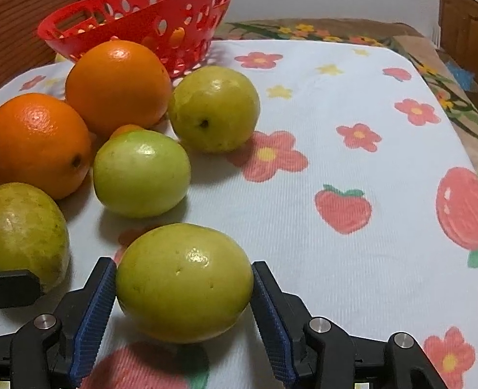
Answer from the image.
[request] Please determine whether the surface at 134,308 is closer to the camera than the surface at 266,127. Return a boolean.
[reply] True
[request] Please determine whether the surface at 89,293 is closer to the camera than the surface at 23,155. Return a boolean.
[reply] True
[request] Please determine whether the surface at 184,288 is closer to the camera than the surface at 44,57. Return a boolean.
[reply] True
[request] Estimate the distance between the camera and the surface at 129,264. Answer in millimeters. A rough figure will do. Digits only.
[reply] 100
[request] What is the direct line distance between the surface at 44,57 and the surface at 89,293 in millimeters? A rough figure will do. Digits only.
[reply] 1181
